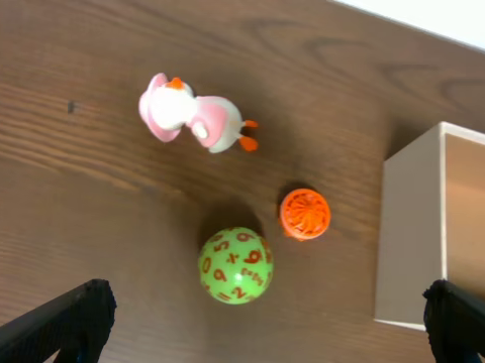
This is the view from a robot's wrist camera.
Looking at the picture, what's the actual width of the green numbered ball located at (235,257)? Use metres.
=> 0.062m
